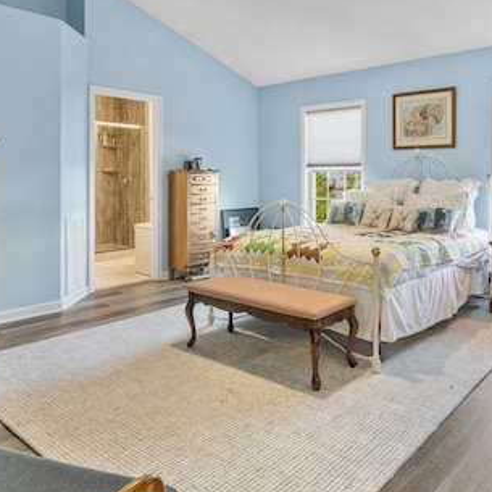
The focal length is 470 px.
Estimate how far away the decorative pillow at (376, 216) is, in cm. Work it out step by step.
Endpoints: (360, 224), (394, 205)
True size ≈ 40.4 cm
Apparent size = √((394 − 360)² + (224 − 205)²) = 39 px
Distance from the camera = focal length × true size ÷ apparent size = 470 × 40.4 ÷ 39 = 486.9 cm
